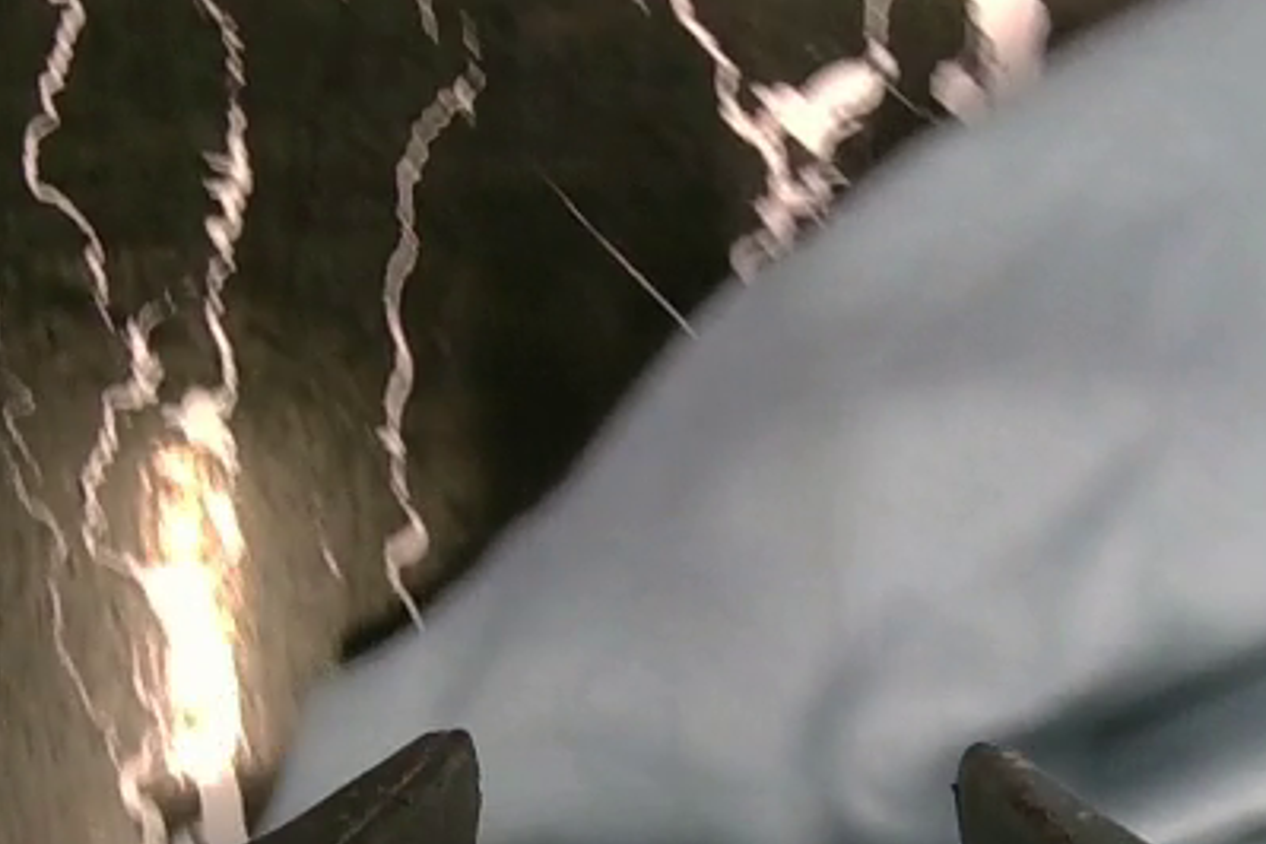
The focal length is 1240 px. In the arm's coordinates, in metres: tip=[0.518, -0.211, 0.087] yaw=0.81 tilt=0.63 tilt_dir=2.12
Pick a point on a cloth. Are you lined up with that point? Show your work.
Cloth: pixel (1169, 448)
Where the gripper would land if lowered vertically: (664, 648)
Offset right in the image ≈ 0.079 m
Offset up in the image ≈ 0.032 m
Image right, in the arm's axes = (cos(yaw), sin(yaw)) = (cos(0.81), sin(0.81)) = (0.689, 0.724)
Image up, in the arm's axes = (-sin(yaw), cos(yaw)) = (-0.724, 0.689)
Move = offset right · image right + offset up · image up = 0.079 · (0.689, 0.724) + 0.032 · (-0.724, 0.689) = (0.031, 0.079) m
Target = tip + move = (0.518, -0.211) + (0.031, 0.079) = (0.549, -0.132) m
Length of the move = √(0.031² + 0.079²) = 0.085 m
Lined up (within 0.02 m)? 0.085 ≥ 0.02, so no
